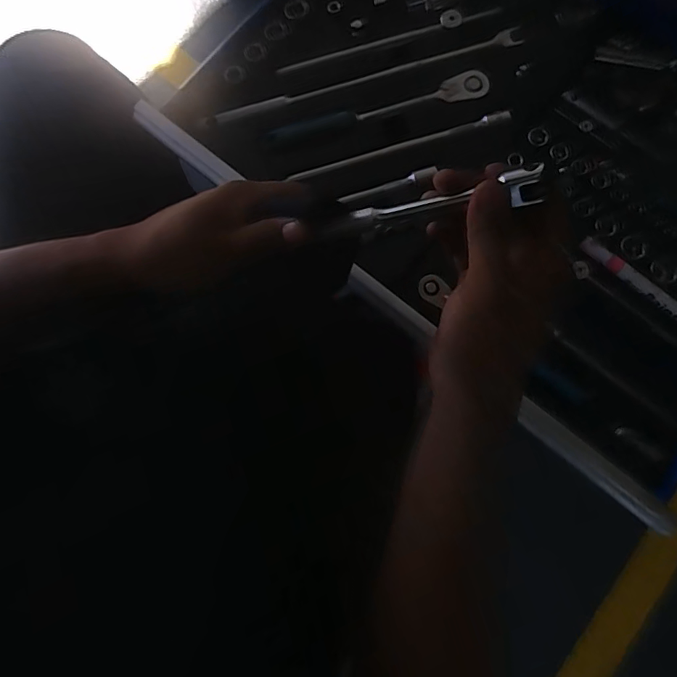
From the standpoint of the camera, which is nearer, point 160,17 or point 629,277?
point 629,277

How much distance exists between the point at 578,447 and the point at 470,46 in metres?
0.407

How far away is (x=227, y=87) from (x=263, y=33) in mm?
68

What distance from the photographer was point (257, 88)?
47.9 cm

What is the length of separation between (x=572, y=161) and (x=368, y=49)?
242mm

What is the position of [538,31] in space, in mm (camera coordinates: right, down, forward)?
(206, -319, 428)

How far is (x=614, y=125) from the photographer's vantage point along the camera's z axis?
1.367 ft

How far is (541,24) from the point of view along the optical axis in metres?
0.426

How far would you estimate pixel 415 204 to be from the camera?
0.275 metres

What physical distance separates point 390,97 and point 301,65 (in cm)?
9.8

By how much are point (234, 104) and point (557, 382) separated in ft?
1.379

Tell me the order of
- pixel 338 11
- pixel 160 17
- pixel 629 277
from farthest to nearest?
pixel 160 17
pixel 338 11
pixel 629 277

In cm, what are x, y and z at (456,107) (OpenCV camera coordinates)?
(12.1, -23.7, 44.7)

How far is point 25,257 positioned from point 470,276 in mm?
280

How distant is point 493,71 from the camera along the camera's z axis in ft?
1.443

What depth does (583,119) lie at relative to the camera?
421 mm

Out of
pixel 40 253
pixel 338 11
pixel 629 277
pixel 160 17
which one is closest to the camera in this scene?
pixel 40 253

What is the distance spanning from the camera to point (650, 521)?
0.386 meters

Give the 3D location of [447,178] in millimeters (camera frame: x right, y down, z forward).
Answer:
(64, -95, 265)

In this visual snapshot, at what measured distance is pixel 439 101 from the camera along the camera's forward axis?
1.480ft

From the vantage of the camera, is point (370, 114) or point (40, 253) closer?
point (40, 253)

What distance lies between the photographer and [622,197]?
40.7 centimetres
